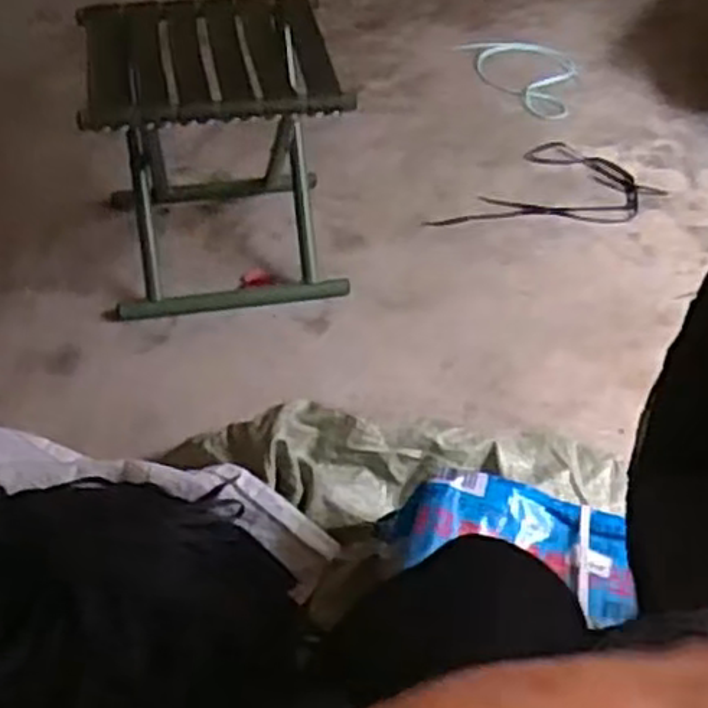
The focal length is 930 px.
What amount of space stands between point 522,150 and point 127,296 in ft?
2.259

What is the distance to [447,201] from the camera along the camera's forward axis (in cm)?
143.4

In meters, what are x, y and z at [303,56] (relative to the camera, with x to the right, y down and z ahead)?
(-0.060, -0.354, 1.105)

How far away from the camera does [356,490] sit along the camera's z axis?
0.947 meters

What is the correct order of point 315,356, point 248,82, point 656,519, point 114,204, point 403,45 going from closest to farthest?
point 656,519, point 248,82, point 315,356, point 114,204, point 403,45

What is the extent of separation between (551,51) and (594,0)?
326 millimetres

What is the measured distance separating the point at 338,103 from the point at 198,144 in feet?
1.588

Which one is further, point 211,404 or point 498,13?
point 498,13

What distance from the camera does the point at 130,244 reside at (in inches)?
53.42

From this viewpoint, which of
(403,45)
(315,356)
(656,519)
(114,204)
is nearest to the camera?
(656,519)

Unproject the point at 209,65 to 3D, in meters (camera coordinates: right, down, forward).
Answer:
(-0.172, -0.343, 1.101)

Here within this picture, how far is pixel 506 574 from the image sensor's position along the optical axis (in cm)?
46.9

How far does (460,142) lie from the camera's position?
153.4 centimetres

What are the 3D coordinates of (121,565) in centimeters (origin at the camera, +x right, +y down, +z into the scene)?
(-21.1, 19.3, 83.9)

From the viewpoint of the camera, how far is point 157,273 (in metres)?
1.232

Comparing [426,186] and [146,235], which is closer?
[146,235]

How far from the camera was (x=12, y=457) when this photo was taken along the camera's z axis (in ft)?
3.325

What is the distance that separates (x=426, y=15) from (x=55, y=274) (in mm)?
1091

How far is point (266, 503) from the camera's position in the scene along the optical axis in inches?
35.82

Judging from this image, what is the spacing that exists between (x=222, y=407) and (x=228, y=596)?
12.82 inches

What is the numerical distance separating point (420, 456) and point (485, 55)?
3.505 feet

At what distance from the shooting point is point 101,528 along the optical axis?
87.1 cm

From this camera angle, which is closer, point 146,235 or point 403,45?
point 146,235
